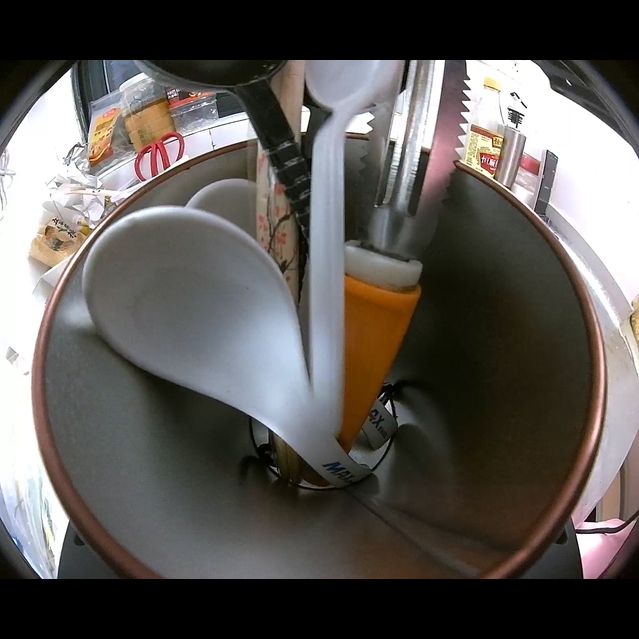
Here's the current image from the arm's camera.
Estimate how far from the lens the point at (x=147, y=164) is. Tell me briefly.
That's 24.4cm.
